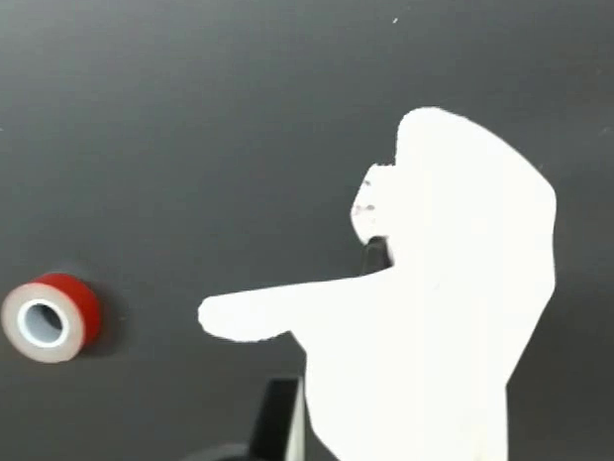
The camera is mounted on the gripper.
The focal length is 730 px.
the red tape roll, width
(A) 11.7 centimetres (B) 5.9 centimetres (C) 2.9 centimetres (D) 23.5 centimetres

(B) 5.9 centimetres

